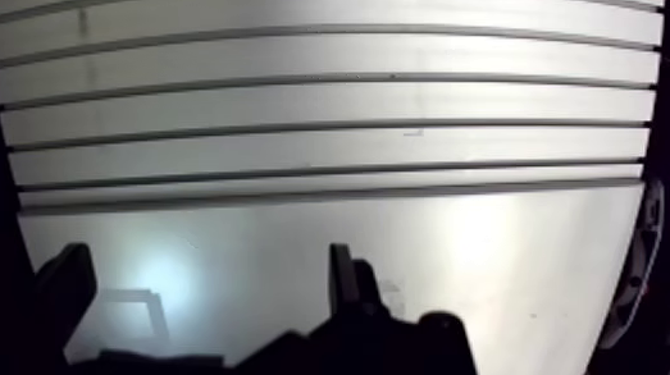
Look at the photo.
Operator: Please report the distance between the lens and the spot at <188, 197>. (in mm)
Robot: Approximately 520 mm
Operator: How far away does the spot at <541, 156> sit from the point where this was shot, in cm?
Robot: Approximately 54.8 cm
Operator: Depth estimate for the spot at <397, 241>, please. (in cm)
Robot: Approximately 56.2 cm
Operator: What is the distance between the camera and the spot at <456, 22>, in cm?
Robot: Approximately 47.6 cm
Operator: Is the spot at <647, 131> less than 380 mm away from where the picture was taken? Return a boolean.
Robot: False
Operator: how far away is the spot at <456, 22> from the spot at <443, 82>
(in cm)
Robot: Approximately 6.6 cm
